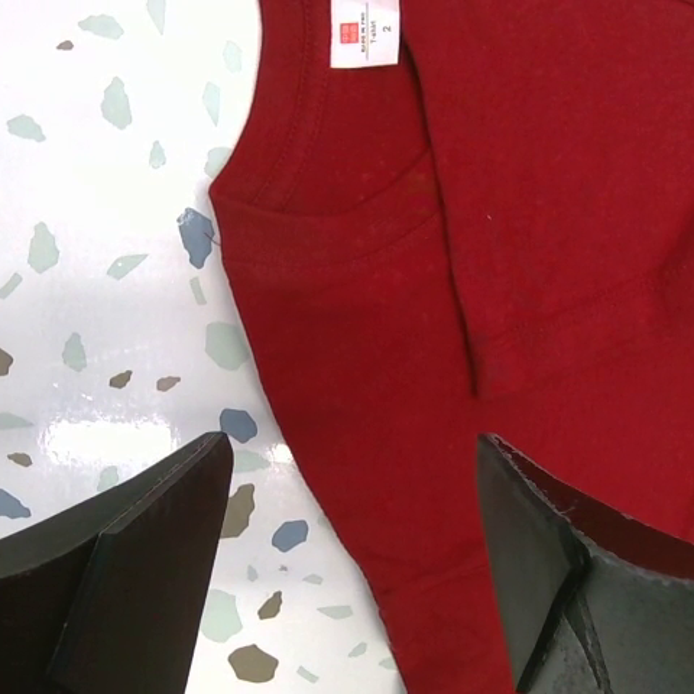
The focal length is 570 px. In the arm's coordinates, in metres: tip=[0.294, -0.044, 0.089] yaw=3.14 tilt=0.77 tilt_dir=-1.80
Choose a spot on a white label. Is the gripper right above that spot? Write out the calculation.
White label: pixel (365, 28)
Where the gripper would land: (316, 394)
Offset right in the picture: about 0.018 m
Offset up in the picture: about 0.138 m
Picture right, in the arm's axes = (cos(yaw), sin(yaw)) = (cos(3.14), sin(3.14)) = (-1.000, 0.002)
Picture up, in the arm's axes = (-sin(yaw), cos(yaw)) = (-0.002, -1.000)
Move = offset right * picture right + offset up * picture up = 0.018 * (-1.000, 0.002) + 0.138 * (-0.002, -1.000) = (-0.018, -0.138) m
Goal = tip + move = (0.294, -0.044) + (-0.018, -0.138) = (0.276, -0.182) m
Length of the move = sqrt((-0.018)^2 + (-0.138)^2) = 0.139 m
Lined up (within 0.02 m)? 0.139 >= 0.02, so no
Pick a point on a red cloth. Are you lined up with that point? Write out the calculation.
Red cloth: pixel (573, 263)
Where the gripper would land: (316, 394)
Offset right in the picture: about 0.109 m
Offset up in the picture: about 0.052 m
Picture right, in the arm's axes = (cos(yaw), sin(yaw)) = (cos(3.14), sin(3.14)) = (-1.000, 0.002)
Picture up, in the arm's axes = (-sin(yaw), cos(yaw)) = (-0.002, -1.000)
Move = offset right * picture right + offset up * picture up = 0.109 * (-1.000, 0.002) + 0.052 * (-0.002, -1.000) = (-0.109, -0.052) m
Goal = tip + move = (0.294, -0.044) + (-0.109, -0.052) = (0.185, -0.096) m
Length of the move = sqrt((-0.109)^2 + (-0.052)^2) = 0.121 m
Lined up (within 0.02 m)? 0.121 >= 0.02, so no
